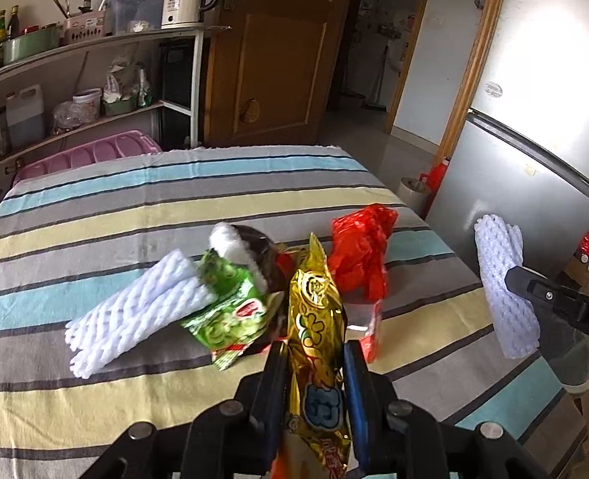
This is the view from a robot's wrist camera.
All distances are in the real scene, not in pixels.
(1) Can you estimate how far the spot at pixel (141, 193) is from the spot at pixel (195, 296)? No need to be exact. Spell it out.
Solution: Two hundred thirty-eight millimetres.
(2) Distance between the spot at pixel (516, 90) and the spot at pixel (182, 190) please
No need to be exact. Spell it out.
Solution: Eight hundred twenty-nine millimetres.
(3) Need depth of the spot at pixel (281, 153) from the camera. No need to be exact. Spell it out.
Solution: Four hundred seventy-one millimetres.
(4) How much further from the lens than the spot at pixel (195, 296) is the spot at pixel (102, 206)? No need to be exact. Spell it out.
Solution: One hundred fifty millimetres.
